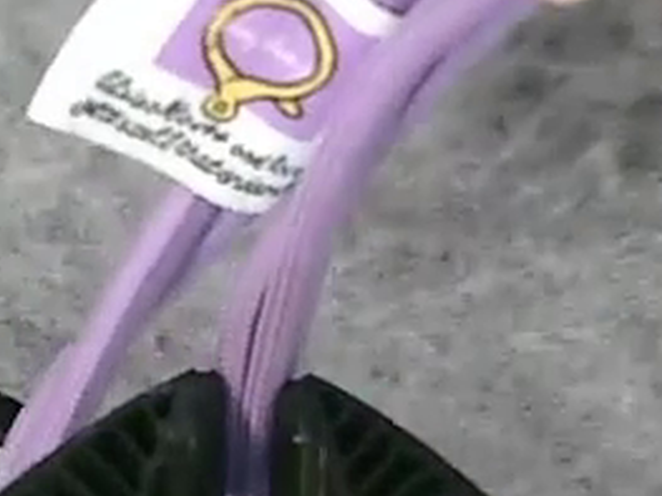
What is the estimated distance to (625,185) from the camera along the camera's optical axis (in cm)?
15.8

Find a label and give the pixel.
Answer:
(210,51)

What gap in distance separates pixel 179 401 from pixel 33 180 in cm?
6.3

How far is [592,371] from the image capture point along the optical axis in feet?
0.604

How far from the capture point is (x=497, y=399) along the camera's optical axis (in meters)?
0.192

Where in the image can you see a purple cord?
(328,164)

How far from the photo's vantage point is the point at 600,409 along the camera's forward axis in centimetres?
19.0

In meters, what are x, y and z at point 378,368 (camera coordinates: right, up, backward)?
(0.008, -0.020, -0.191)

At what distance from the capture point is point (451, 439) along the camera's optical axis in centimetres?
20.1

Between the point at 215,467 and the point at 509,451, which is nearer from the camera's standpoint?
the point at 215,467

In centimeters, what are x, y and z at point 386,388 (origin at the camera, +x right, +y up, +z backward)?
(0.9, -2.4, -19.4)

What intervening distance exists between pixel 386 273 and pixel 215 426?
59 millimetres

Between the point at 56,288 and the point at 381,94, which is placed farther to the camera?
the point at 56,288

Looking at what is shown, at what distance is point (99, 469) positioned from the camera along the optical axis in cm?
11.1

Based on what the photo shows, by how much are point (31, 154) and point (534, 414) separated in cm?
9.2

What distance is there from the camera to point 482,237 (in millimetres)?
168

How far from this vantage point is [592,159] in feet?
0.512
